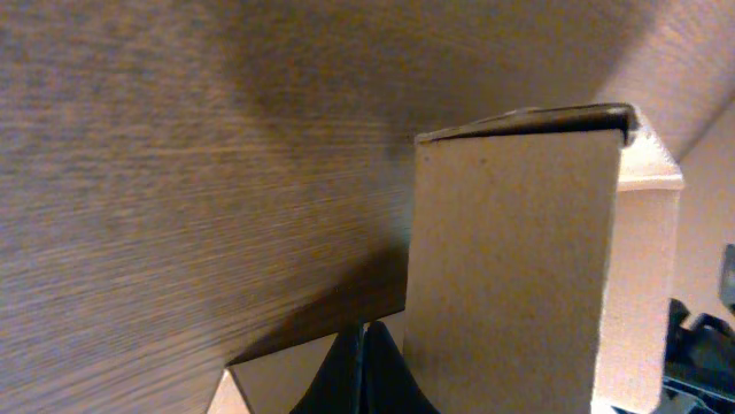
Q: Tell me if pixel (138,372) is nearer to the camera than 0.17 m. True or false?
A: true
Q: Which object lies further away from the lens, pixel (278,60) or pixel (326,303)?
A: pixel (326,303)
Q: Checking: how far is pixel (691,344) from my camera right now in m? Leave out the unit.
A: 0.255
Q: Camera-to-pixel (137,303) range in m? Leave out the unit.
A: 0.101
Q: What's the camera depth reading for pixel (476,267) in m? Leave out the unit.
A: 0.075
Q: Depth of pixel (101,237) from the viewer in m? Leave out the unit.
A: 0.084
